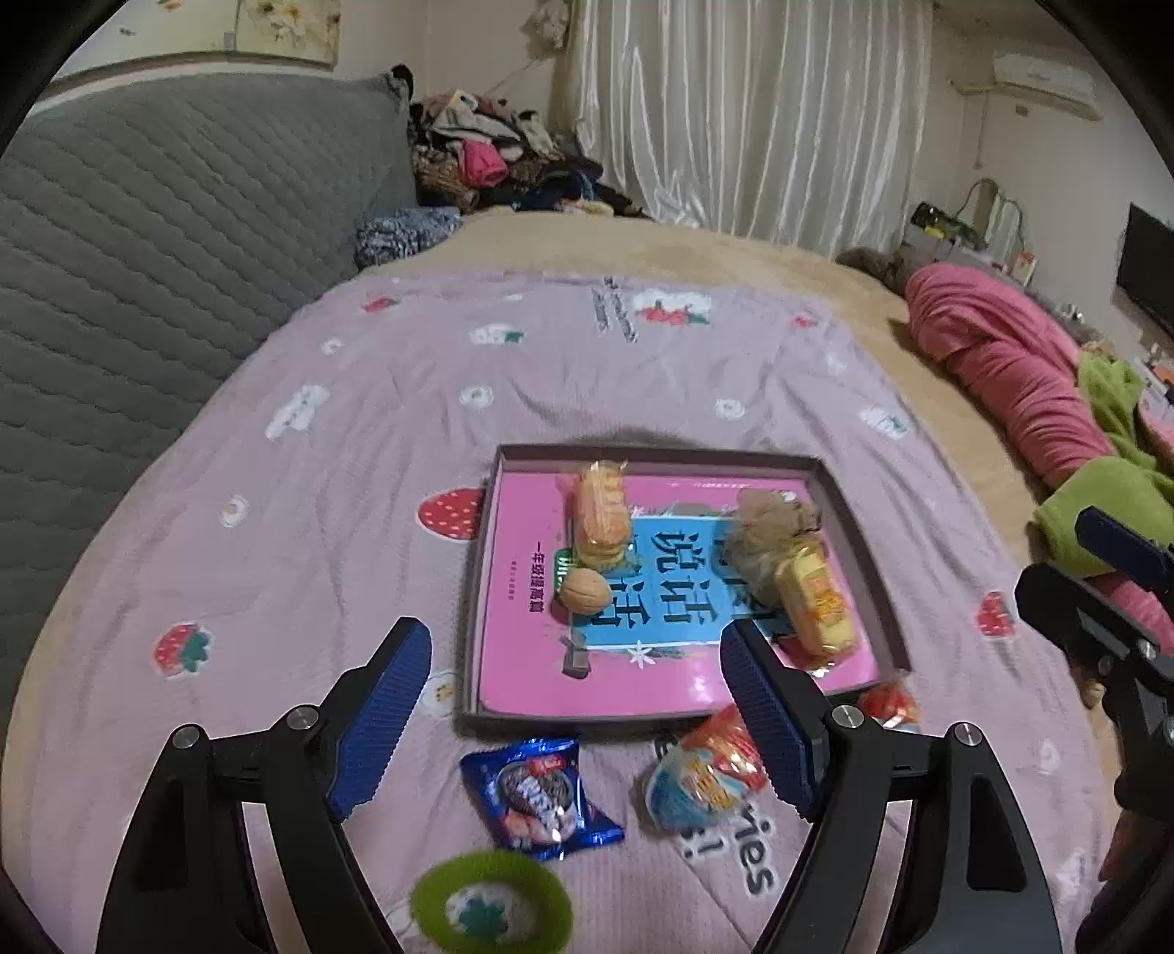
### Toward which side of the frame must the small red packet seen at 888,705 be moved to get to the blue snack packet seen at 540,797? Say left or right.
left

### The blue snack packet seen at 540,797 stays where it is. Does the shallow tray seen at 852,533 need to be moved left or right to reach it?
left

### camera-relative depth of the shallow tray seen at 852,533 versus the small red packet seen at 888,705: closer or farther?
farther

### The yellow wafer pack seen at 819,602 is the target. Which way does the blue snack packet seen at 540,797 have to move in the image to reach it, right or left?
right

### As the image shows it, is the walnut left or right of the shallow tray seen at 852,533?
left

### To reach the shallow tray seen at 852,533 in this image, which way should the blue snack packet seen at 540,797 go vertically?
up

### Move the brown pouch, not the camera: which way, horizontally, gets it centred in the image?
left

